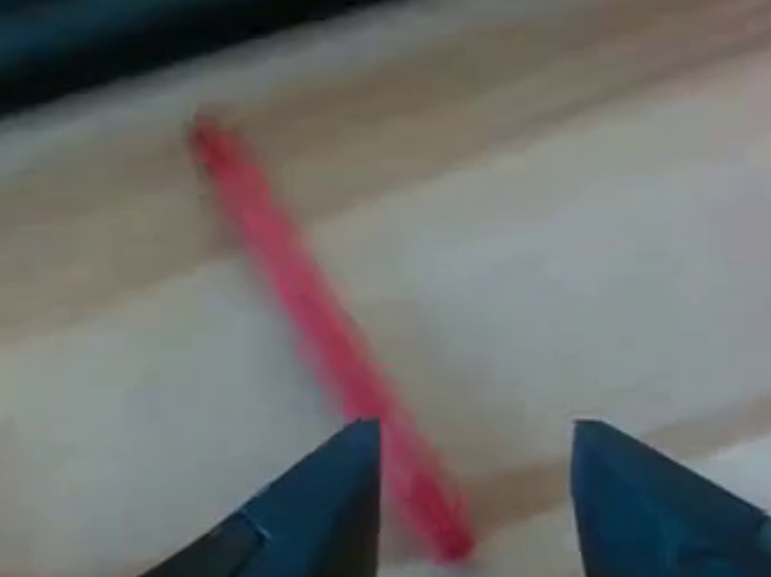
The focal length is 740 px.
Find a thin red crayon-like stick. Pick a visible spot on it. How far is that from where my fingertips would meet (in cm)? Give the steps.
Where the fingertips would meet: at (489, 459), depth ≈ 11.0 cm
Thin red crayon-like stick: at (328, 323), depth ≈ 13.1 cm
Ahead = object depth − fingertip depth = 13.1 − 11.0 = 2.1 cm
Right of the fingertips ≈ -2.6 cm
Down from the fingertips ≈ -2.0 cm
Distance = √(ahead² + right² + down²) = √(2.1² + (-2.6)² + (-2.0)²) = 3.9 cm
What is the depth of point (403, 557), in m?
0.125
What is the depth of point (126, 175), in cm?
13.5
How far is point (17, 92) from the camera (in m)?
0.131
